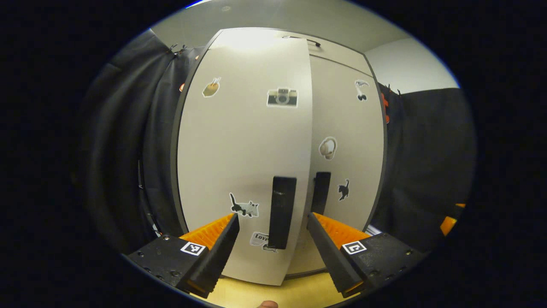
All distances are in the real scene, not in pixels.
Point 346,146 lies at a distance from point 283,172 of about 6.5 inches.
Of the pair point 346,146 and point 242,94, the one farther out is point 346,146.
Of point 374,176 and point 213,136, the camera is closer to point 213,136.
Comparing point 283,172 with point 371,159, the object at greater depth is point 371,159.
A string stretched from point 213,136 to point 231,157 would measure 1.9 inches.
Point 231,157 sits 7.5 inches from the camera.
